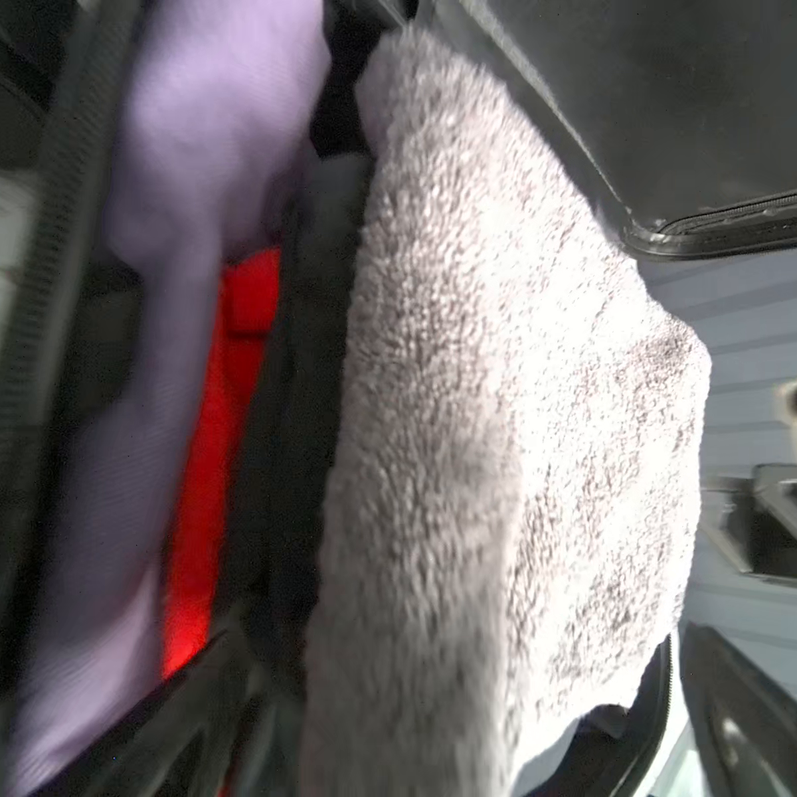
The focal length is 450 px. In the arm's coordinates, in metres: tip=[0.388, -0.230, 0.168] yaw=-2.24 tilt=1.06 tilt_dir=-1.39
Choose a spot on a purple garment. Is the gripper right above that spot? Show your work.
Purple garment: at (234, 59)
Going straight down, the gripper lands at: (459, 657)
Gap right in the image ≈ -0.048 m
Gap up in the image ≈ 0.129 m
Image right, in the arm's axes = (cos(yaw), sin(yaw)) = (cos(-2.24), sin(-2.24)) = (-0.620, -0.784)
Image up, in the arm's axes = (-sin(yaw), cos(yaw)) = (0.784, -0.620)
Move = gap right × image right + gap up × image up = -0.048 × (-0.620, -0.784) + 0.129 × (0.784, -0.620) = (0.131, -0.042) m
Target = tip + move = (0.388, -0.230) + (0.131, -0.042) = (0.519, -0.272) m
Distance to move = √(0.131² + (-0.042)²) = 0.138 m
Lined up (within 0.02 m)? 0.138 ≥ 0.02, so no
